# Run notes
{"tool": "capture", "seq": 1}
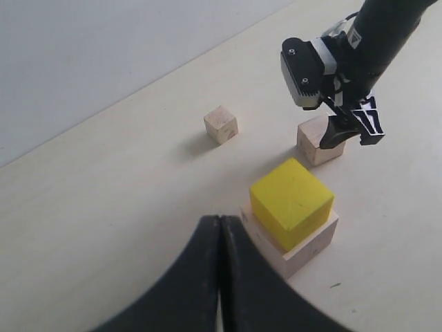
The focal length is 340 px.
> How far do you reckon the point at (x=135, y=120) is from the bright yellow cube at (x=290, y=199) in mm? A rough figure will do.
~381 millimetres
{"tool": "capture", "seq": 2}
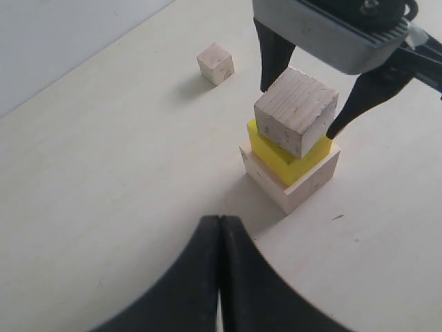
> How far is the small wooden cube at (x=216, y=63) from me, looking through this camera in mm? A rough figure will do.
~510 millimetres
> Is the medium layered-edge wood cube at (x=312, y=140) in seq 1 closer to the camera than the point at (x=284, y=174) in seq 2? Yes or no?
no
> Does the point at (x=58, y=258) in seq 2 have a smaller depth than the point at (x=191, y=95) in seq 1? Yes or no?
yes
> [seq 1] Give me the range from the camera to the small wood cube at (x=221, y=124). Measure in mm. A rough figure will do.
~534 millimetres
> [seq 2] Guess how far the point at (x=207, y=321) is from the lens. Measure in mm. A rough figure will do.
~60 millimetres
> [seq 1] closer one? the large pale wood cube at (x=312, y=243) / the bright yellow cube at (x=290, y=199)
the bright yellow cube
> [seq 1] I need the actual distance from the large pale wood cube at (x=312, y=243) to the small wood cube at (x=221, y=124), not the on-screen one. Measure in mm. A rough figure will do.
~233 millimetres
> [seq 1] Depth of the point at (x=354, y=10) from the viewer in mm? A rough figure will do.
~715 millimetres
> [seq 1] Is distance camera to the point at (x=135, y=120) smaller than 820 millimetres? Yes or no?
yes
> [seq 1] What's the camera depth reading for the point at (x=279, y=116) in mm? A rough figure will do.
~579 millimetres
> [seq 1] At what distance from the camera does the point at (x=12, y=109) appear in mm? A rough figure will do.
~550 millimetres
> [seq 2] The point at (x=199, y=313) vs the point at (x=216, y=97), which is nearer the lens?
the point at (x=199, y=313)
